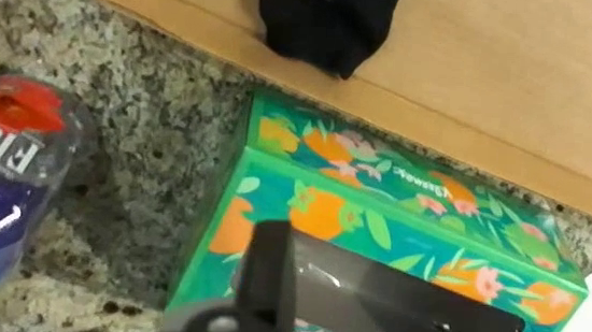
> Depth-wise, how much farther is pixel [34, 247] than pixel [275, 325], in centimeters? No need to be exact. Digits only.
35
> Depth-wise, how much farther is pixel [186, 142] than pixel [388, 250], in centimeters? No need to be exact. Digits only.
7
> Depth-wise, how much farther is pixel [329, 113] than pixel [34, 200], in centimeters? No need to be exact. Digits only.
7
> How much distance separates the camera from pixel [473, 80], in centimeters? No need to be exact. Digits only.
49
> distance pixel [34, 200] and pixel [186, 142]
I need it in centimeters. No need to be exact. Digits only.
12
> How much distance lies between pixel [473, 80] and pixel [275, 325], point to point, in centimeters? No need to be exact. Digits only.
39
